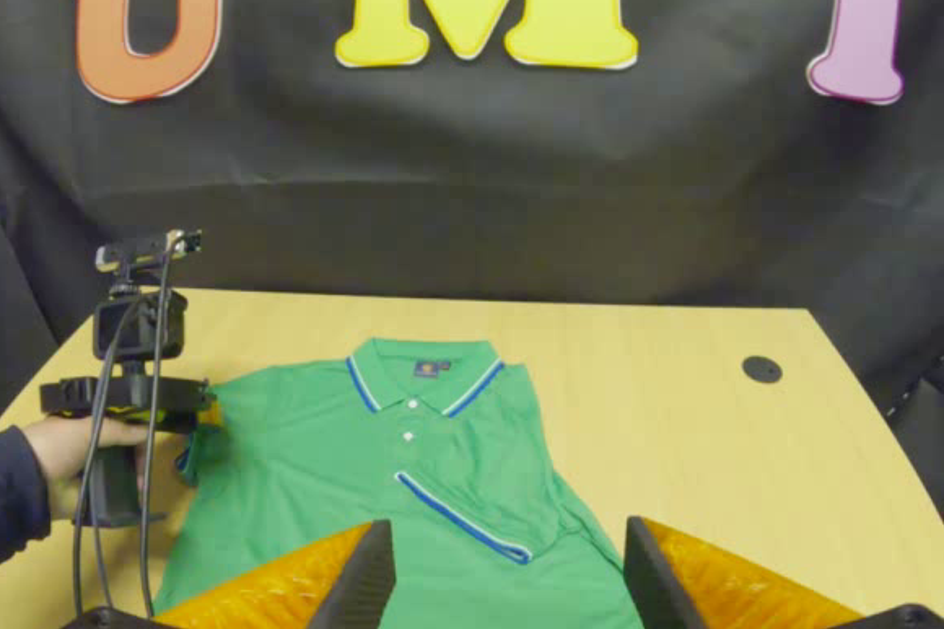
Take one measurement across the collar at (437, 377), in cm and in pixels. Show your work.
Actual size ~ 16.5 cm
Opposite edges: (352, 376), (493, 379)
Size in the image = sqrt((493 - 352)**2 + (379 - 376)**2) = 141 px
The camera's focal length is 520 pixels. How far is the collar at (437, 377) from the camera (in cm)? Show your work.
Distance from the camera = focal length * actual size / size in the image = 520 * 16.5 / 141 = 60.9 cm
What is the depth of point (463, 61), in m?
0.547
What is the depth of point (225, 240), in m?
0.693
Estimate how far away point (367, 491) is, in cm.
44.4
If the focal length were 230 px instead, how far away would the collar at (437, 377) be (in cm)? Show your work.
Distance from the camera = focal length * actual size / size in the image = 230 * 16.5 / 141 = 26.9 cm
